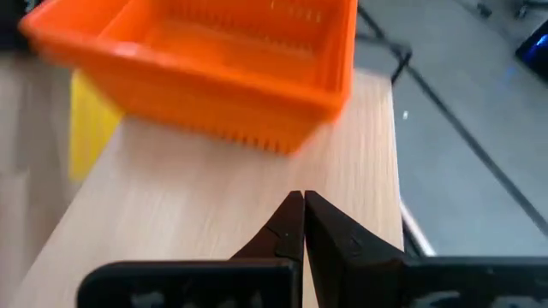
<question>pixel (423, 22) or pixel (264, 71) nearer to camera</question>
<answer>Pixel (264, 71) is closer to the camera.</answer>
<question>Depth estimate for the shelf board near (214, 197), please.</question>
<answer>Roughly 17.0cm from the viewpoint.</answer>
<question>Determine whether pixel (236, 127) or the basket near (214, 51) is closer to the camera.</question>
<answer>It's pixel (236, 127).</answer>
<question>Estimate depth: pixel (27, 226).</question>
<answer>Depth: 27.9cm.</answer>
<question>Does pixel (404, 170) fall at a range of less than 80cm from the camera? Return a boolean.</question>
<answer>false</answer>
<question>depth of pixel (337, 201)</question>
<answer>Estimated at 17.9cm.</answer>
<question>What depth does the camera see pixel (279, 193) at?</question>
<answer>The camera is 17.7cm from pixel (279, 193).</answer>
